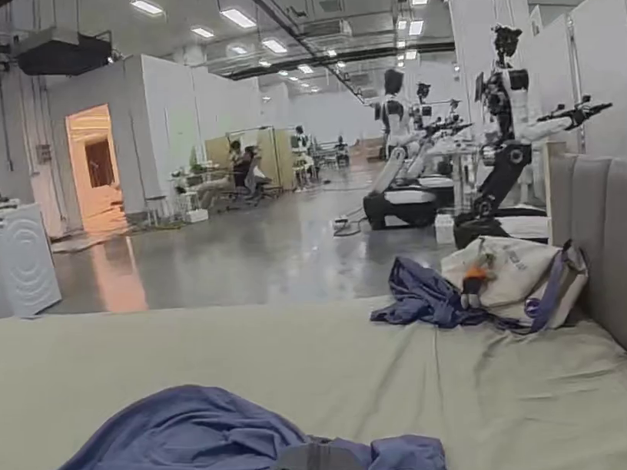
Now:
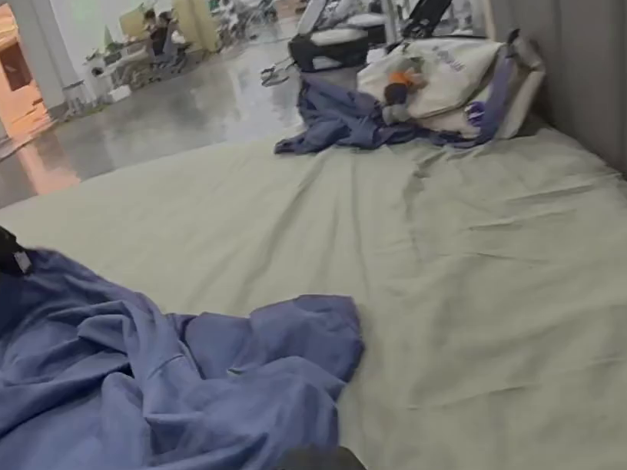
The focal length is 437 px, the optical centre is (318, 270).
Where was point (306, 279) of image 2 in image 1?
[406, 423]
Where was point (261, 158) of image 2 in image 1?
[360, 322]
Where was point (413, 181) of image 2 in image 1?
[481, 359]
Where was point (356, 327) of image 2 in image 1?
[443, 458]
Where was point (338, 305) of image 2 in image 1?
[431, 443]
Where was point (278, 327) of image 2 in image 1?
[395, 453]
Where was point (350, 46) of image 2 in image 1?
[420, 208]
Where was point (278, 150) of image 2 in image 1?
[374, 318]
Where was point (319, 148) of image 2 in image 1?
[407, 321]
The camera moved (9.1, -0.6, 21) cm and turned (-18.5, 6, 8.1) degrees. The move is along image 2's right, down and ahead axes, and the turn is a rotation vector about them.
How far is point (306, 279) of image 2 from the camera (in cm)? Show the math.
In image 1: (406, 423)
Lens distortion: too large to triangulate
Depth ≈ 46.2 cm
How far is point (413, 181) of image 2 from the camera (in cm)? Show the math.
In image 1: (481, 359)
Lens distortion: too large to triangulate
Depth ≈ 59.3 cm
